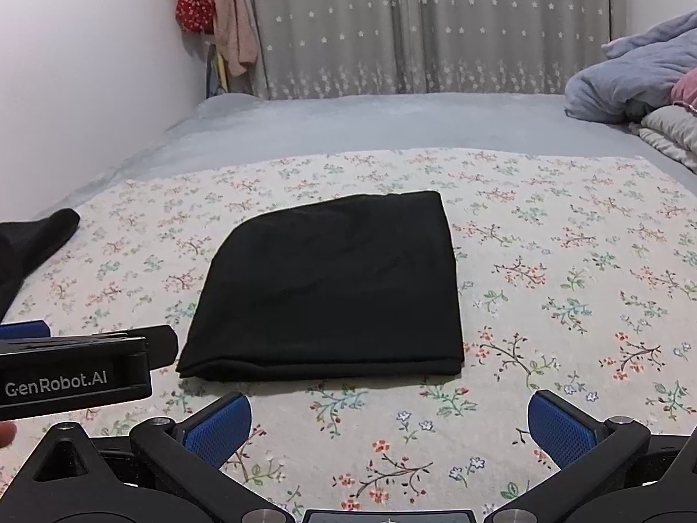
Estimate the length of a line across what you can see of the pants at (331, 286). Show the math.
Actual size ≈ 20.4 cm
Endpoints: (201, 291), (457, 282)
Apparent size = sqrt((457 - 201)^2 + (291 - 282)^2) = 256 px
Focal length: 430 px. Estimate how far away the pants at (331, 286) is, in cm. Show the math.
Distance = focal length * actual size / apparent size = 430 * 20.4 / 256 = 34.3 cm
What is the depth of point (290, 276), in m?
0.339
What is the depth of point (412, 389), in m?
0.261
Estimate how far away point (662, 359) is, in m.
0.250
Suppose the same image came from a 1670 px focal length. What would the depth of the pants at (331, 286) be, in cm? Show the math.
Distance = focal length * actual size / apparent size = 1670 * 20.4 / 256 = 133.1 cm
